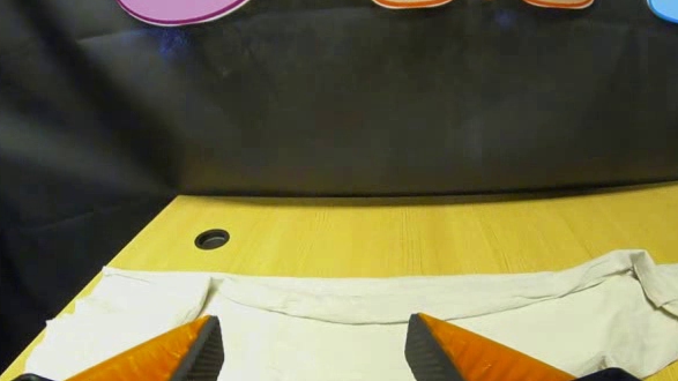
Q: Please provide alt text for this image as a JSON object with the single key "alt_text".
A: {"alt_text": "An open gripper with orange fingers above an off-white cloth on a light wooden table, with a black backdrop behind."}
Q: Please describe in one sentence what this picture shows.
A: The picture shows a pale, off-white cloth spread on a light wooden table in front of a black backdrop, with two orange and dark gripper fingers in the foreground.
Q: distance from camera to the tabletop near column 213, row 238?
A: It's about 50.5 cm away.
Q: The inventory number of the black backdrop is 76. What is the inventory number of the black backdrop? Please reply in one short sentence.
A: The inventory number of the black backdrop is 76.
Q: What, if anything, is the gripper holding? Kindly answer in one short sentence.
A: The gripper is not holding anything between its fingers.
